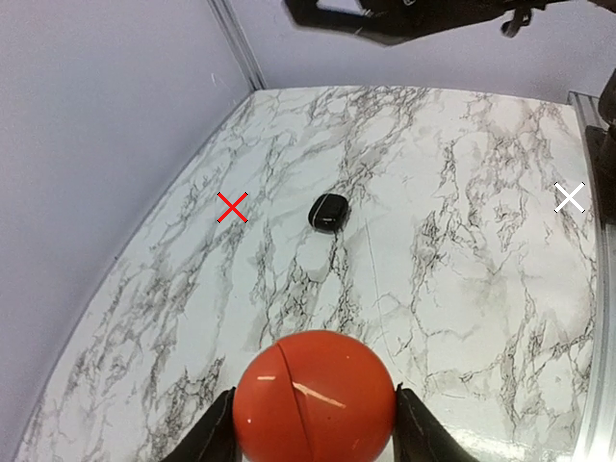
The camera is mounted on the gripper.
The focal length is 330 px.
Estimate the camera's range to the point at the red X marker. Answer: 50.1 centimeters
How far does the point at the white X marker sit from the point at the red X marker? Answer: 48.8 centimeters
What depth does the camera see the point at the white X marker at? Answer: 32.7 centimeters
